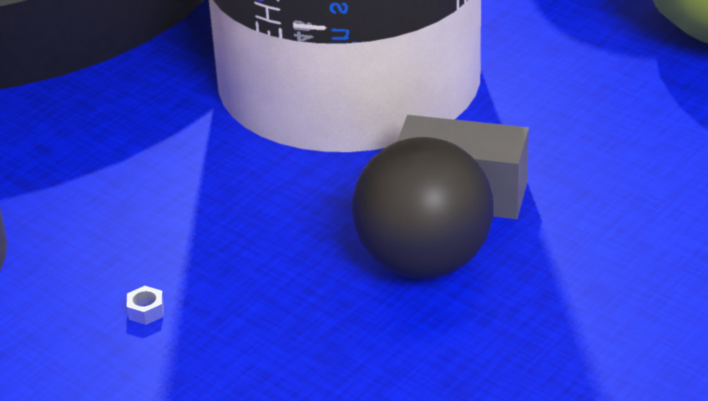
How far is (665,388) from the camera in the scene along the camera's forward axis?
0.448 meters

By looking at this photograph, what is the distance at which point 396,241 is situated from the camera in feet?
1.527

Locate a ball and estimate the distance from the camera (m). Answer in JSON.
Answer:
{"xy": [422, 207], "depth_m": 0.461}

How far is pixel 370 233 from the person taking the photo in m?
0.470

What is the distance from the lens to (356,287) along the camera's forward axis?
0.486m

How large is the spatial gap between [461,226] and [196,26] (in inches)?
6.92

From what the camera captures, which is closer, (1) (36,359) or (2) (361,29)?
(1) (36,359)

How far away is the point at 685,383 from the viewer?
450mm

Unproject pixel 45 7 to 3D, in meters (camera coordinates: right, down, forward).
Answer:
(-0.097, -0.061, 0.540)

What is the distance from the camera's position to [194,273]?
49.4cm

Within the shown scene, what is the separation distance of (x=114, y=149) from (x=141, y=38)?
60 mm

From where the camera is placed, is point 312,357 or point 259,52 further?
point 259,52

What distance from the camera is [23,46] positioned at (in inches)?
21.86

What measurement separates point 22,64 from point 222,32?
73mm

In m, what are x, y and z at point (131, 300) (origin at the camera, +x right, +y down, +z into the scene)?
(-0.062, 0.028, 0.477)

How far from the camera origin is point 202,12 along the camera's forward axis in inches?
24.03

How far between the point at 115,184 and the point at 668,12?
0.189 metres

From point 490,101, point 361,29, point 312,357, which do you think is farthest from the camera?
point 490,101
